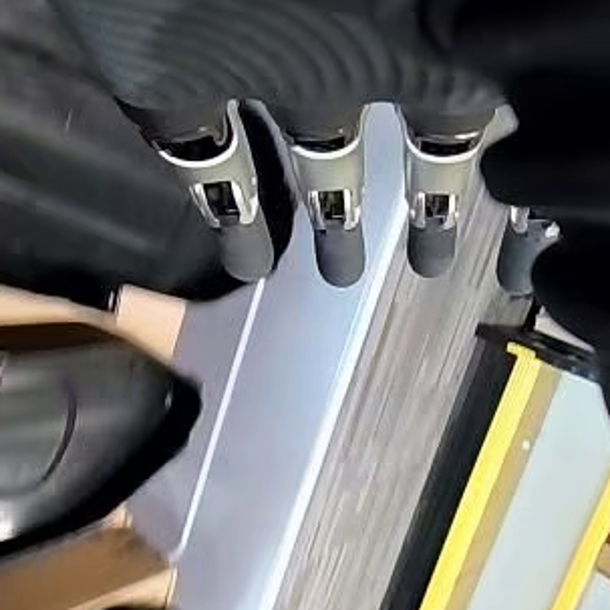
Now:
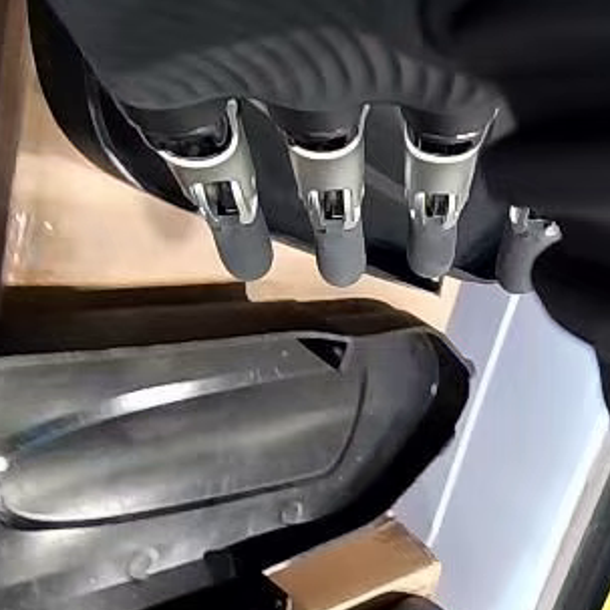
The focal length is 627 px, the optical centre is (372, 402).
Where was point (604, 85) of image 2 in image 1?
on the gripper
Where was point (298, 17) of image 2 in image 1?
on the gripper
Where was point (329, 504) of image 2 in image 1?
[36, 518]
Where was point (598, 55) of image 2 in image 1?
on the gripper
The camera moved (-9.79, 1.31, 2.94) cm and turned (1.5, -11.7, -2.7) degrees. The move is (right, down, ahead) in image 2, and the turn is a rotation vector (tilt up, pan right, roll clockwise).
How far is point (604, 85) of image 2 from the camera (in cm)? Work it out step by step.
Match in image 1: it moves with the camera, so can't triangulate
Estimated depth ≈ 5.3 cm
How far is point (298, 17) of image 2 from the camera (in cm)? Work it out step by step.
Match in image 1: it moves with the camera, so can't triangulate
Estimated depth ≈ 7.2 cm
